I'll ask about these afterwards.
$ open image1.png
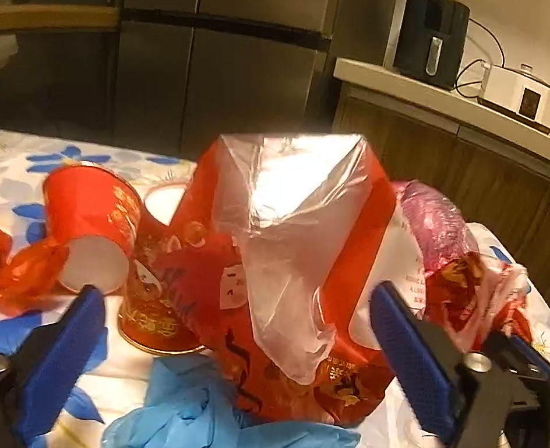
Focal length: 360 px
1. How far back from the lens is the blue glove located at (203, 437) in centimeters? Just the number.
12.4
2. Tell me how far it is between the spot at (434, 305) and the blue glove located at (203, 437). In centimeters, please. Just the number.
15.5
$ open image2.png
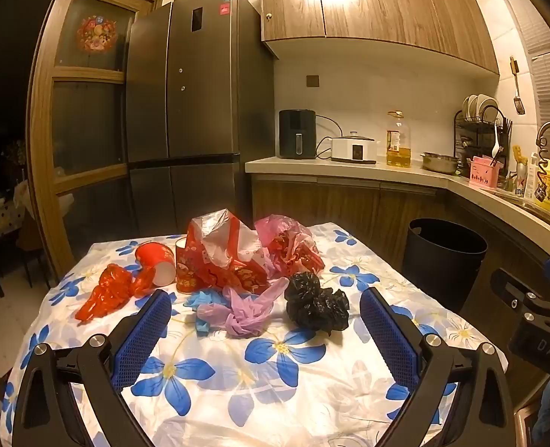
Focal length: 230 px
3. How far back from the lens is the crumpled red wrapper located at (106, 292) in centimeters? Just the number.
27.5
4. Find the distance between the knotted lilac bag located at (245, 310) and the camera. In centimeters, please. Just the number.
28.5
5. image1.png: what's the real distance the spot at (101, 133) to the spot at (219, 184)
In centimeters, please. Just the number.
126.8
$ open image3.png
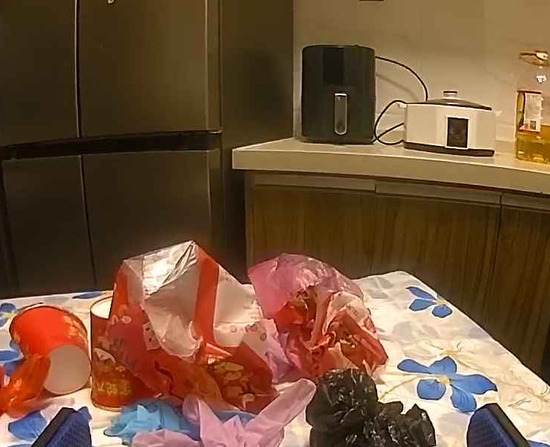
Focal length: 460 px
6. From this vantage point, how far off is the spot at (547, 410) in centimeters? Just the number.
35.5
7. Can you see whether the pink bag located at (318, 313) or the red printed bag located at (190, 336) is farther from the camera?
pink bag
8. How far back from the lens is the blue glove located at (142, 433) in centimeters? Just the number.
26.5
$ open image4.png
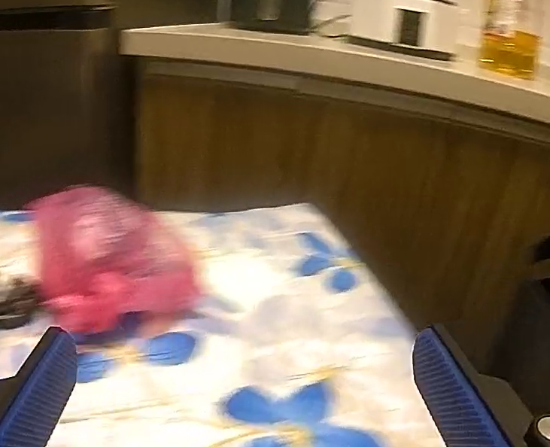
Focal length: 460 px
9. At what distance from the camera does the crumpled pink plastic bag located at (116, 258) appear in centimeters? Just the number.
28.1
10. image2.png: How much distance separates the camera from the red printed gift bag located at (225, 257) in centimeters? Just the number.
31.4
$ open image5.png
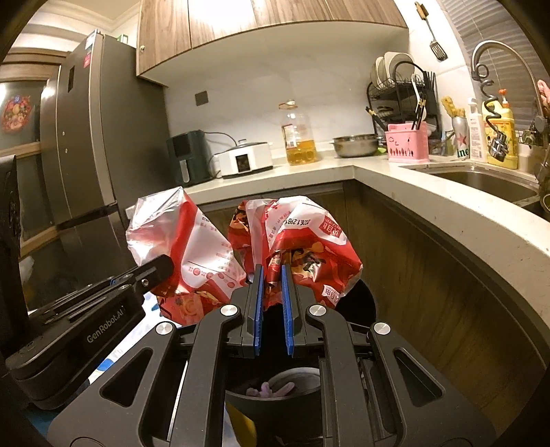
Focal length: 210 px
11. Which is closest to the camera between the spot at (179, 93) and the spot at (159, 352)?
spot at (159, 352)
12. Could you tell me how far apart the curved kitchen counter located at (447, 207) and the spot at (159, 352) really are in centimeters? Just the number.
30.8
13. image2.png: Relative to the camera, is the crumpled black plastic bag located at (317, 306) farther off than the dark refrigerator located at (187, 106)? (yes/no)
No.
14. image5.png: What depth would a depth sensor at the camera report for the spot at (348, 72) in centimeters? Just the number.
100.7
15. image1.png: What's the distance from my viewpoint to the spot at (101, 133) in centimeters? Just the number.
118.2
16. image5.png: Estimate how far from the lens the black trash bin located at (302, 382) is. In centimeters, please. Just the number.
34.8
